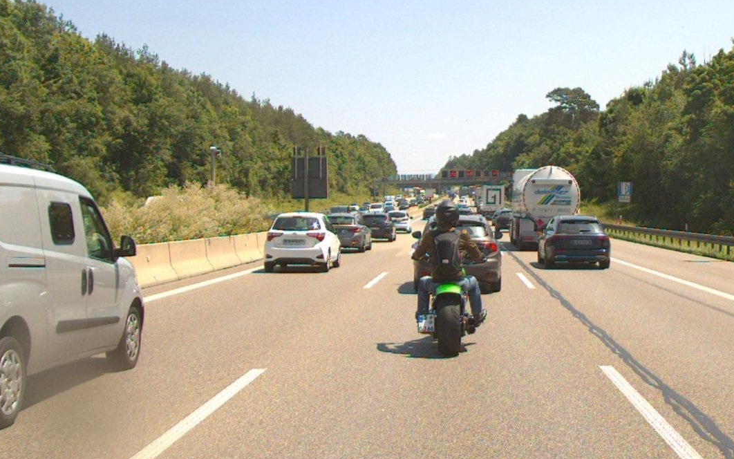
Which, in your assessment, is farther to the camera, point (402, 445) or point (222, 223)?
point (222, 223)

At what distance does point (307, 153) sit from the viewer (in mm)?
56866

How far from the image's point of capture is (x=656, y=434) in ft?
25.2

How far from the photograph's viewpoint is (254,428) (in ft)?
26.6

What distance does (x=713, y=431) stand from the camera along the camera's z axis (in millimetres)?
7801

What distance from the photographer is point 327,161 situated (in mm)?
57087

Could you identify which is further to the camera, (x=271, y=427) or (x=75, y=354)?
(x=75, y=354)

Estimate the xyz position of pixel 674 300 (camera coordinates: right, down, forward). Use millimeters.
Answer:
(5510, 1212, 19604)

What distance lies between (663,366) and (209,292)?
12473 mm

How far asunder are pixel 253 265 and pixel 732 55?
2057 inches

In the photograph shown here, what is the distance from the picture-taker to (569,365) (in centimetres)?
1132

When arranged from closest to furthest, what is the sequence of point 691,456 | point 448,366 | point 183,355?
point 691,456
point 448,366
point 183,355

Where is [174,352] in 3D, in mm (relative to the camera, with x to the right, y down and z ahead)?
(-2107, 1294, 12635)

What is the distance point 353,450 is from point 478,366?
4.22m

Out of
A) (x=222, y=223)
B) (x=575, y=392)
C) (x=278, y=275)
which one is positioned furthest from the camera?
(x=222, y=223)

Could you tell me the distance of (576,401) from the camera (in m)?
9.00

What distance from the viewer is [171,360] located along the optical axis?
1193cm

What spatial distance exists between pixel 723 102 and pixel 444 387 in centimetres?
5956

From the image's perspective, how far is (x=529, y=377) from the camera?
10.5m

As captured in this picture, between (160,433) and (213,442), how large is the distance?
1.76 feet

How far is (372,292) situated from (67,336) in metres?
12.6

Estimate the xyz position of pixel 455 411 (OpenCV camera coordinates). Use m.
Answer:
(0.70, 1.37, 8.81)

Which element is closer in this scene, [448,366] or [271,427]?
[271,427]
